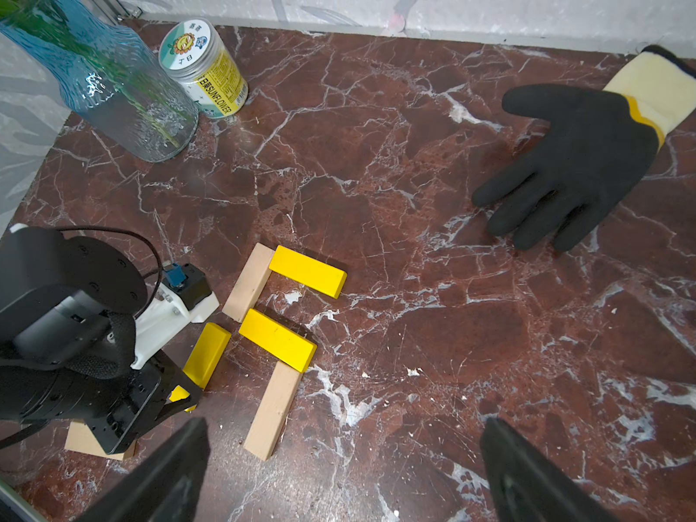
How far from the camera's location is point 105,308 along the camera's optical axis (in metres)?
0.18

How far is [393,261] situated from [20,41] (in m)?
0.45

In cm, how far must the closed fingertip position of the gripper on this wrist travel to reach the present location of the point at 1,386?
22.6

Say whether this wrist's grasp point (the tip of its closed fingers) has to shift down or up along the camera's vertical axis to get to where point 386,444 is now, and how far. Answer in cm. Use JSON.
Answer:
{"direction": "down", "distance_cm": 12.1}

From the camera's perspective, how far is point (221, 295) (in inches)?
14.78

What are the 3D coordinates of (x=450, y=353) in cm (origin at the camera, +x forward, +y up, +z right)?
(30.4, -8.9, 10.5)

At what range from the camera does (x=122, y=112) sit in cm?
36.8

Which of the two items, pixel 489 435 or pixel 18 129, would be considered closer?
pixel 489 435

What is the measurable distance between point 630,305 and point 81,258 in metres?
0.45

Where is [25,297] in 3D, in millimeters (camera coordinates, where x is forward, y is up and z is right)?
(150, -18, -169)

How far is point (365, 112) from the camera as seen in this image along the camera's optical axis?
39.9 centimetres

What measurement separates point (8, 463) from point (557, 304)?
69.6 cm

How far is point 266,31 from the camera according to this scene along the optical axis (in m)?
0.48

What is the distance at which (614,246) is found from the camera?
11.71 inches

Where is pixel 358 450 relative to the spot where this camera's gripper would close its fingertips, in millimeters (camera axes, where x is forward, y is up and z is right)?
(204, -129, 11)

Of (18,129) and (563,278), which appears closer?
(563,278)

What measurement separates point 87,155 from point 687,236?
0.82 m

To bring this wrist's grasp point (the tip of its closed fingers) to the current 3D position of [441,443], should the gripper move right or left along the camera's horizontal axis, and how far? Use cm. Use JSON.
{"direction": "right", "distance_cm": 9.2}

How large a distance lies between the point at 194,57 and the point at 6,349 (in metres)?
0.35

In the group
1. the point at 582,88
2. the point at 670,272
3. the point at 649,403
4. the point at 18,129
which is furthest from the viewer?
the point at 18,129

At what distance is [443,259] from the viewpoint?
329 mm

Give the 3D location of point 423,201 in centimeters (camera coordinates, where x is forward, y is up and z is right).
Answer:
(35.1, 6.6, 8.9)

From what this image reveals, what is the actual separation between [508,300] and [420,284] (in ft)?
0.29

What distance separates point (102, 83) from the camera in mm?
342

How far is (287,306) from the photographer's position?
35.4 cm

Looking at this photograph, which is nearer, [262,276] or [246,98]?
[262,276]

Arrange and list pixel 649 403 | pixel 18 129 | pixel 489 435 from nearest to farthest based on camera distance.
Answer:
pixel 489 435, pixel 649 403, pixel 18 129
